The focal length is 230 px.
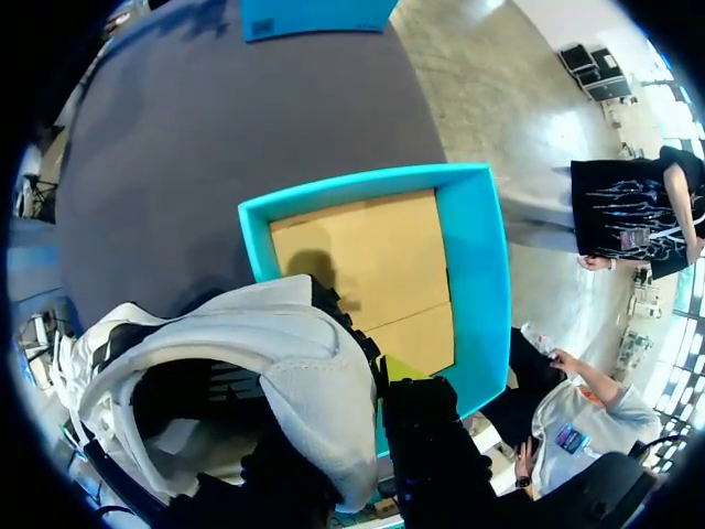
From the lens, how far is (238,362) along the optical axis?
72 mm

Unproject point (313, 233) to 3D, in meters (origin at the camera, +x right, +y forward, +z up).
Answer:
(-0.082, 0.336, 0.056)

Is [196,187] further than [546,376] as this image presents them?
No

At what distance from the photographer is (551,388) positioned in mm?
584

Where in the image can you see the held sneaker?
[275, 354]

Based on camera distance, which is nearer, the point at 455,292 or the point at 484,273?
the point at 484,273

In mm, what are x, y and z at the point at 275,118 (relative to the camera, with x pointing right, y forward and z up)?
(-151, 297, 249)

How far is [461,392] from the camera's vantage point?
1.159 feet

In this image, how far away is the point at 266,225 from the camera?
0.29 m

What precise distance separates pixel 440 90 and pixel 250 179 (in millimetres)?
1574

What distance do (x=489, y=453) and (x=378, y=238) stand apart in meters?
2.63

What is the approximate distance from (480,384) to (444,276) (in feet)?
0.71

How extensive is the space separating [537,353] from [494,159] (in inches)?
52.82

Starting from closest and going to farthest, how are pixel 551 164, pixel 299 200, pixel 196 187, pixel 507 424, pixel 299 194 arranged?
pixel 299 194, pixel 299 200, pixel 196 187, pixel 507 424, pixel 551 164

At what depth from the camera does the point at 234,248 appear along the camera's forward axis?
30.9cm

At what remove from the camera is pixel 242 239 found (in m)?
0.31

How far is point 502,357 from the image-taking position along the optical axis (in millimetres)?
312

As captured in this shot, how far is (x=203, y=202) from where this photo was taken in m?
0.28
